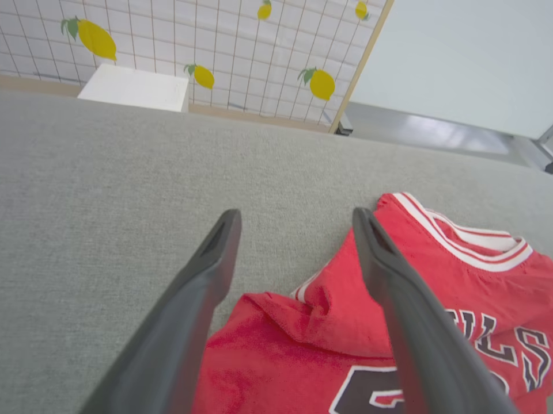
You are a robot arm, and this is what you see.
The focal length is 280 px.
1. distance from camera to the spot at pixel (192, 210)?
9.1 inches
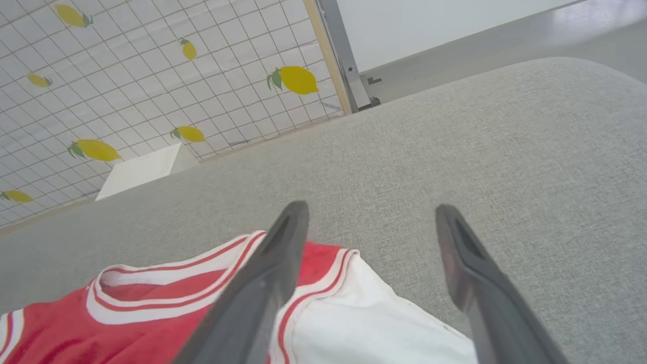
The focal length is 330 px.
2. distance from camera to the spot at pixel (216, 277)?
10.1 inches
